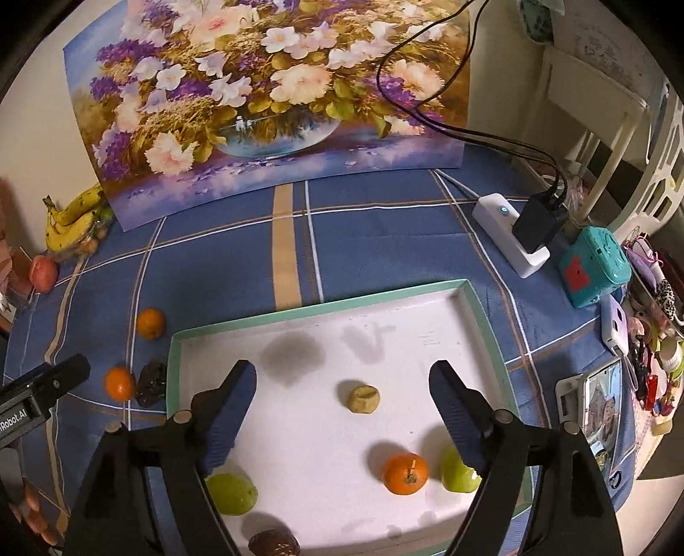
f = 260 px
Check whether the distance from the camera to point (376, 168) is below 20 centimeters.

nope

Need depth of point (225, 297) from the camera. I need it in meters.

0.258

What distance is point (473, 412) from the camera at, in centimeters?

6.8

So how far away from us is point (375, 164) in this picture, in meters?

0.345

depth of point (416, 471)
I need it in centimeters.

15.0

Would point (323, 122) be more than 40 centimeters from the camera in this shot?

nope

